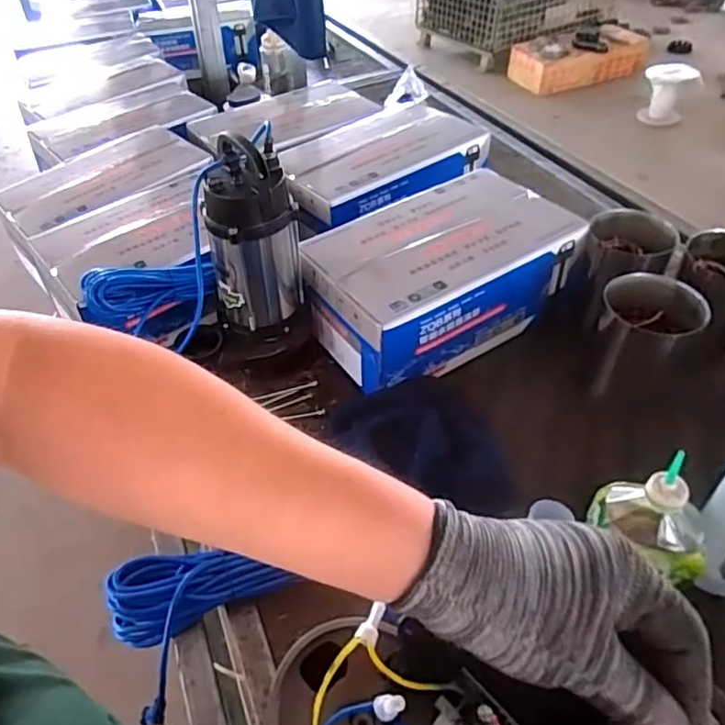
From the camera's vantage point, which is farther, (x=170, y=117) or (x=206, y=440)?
(x=170, y=117)

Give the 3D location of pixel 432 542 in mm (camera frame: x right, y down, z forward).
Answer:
(30, 85, 315)

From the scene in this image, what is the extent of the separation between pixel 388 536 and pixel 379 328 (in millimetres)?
531

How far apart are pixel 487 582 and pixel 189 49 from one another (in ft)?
6.141

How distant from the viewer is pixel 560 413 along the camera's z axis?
924 mm

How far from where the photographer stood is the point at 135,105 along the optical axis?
135.0 cm

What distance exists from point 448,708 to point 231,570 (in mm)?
380

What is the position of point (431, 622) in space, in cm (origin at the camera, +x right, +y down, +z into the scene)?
(2.9, 12.6, 32.6)

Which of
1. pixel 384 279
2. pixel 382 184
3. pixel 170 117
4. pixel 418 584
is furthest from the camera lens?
pixel 170 117

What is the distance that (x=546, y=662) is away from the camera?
0.997ft

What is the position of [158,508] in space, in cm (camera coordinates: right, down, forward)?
(-11.2, 7.7, 32.2)

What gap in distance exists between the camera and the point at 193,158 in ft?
3.629

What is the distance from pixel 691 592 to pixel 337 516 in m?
0.616

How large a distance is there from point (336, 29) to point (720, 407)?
1733 millimetres

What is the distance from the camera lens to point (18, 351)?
0.300m

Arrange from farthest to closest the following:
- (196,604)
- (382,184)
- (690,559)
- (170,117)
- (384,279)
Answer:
1. (170,117)
2. (382,184)
3. (384,279)
4. (196,604)
5. (690,559)

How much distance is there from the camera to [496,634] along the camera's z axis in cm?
30.4

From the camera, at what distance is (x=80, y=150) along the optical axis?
116.7cm

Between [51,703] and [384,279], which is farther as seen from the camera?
[384,279]

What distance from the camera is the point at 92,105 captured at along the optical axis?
4.368 ft

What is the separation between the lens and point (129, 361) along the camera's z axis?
32.8cm

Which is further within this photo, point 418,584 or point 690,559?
point 690,559

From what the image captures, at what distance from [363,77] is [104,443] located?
5.708ft
